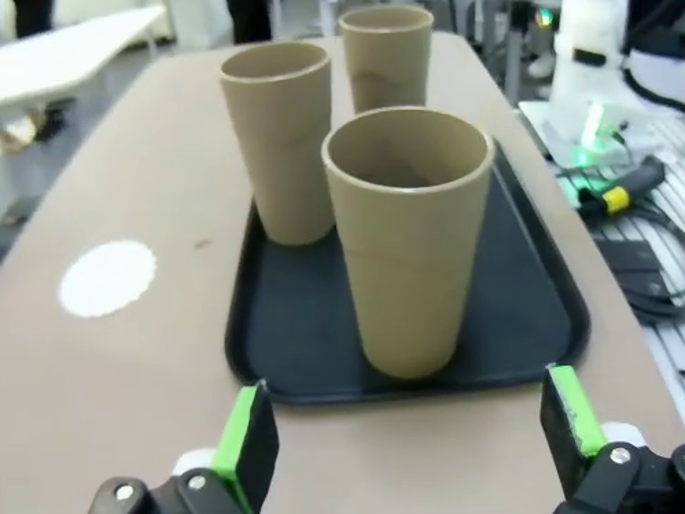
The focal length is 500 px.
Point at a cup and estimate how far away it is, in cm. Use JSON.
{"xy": [405, 169], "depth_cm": 29.8}
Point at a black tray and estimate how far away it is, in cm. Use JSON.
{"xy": [290, 338], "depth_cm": 35.3}
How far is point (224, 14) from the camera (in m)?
3.57
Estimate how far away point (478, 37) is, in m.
2.48
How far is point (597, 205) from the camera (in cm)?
64.5
